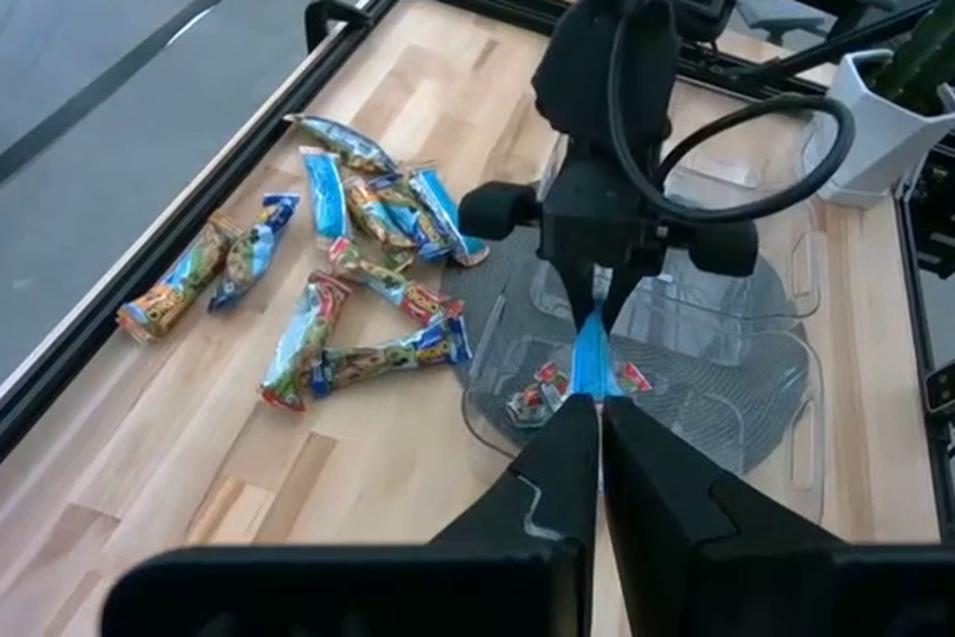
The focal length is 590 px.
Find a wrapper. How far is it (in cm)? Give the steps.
Pixel: (150, 313)
Edges: (131, 334), (235, 227)
Size in pixels = sqrt((235 - 131)^2 + (334 - 227)^2) = 149 px
Real size: about 11.3 cm
Distance from the camera = focal length * real size / size in pixels = 590 * 11.3 / 149 = 44.7 cm
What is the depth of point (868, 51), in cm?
69.1
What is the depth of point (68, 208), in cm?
136.1
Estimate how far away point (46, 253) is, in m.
1.304
